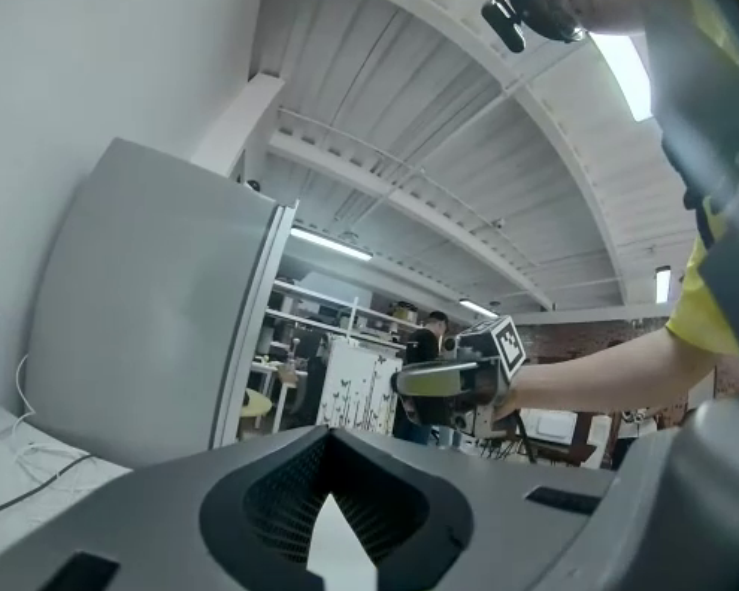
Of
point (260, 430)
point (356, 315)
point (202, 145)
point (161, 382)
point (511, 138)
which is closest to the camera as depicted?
point (161, 382)

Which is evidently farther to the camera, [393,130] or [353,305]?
[353,305]

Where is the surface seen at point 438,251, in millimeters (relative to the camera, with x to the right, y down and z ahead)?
(1082, -694, 3531)

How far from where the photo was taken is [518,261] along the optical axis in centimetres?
323.2

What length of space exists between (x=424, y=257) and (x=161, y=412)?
3867 mm

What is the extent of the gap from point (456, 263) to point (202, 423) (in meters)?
3.95

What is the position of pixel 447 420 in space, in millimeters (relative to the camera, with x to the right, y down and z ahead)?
(89, 135, 225)

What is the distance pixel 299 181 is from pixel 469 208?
1.98 meters

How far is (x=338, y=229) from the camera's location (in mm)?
3467

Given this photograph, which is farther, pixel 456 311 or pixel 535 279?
pixel 456 311

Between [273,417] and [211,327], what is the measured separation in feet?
8.42

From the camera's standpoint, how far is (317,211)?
308.0cm

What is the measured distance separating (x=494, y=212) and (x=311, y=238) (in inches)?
87.48

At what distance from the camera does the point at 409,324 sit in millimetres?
4017

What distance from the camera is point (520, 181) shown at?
1895mm

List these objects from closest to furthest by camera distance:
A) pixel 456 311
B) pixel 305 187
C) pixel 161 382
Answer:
pixel 161 382, pixel 305 187, pixel 456 311

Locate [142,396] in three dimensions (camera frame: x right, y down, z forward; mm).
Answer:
(-485, 214, 312)

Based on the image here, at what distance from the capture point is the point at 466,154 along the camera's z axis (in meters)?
1.79

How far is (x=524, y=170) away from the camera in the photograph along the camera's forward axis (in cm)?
177.1

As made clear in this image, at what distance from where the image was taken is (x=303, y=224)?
350.5 centimetres

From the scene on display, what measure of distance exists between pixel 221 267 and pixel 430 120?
6.260 ft

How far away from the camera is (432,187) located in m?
2.29

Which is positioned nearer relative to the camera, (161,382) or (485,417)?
(485,417)
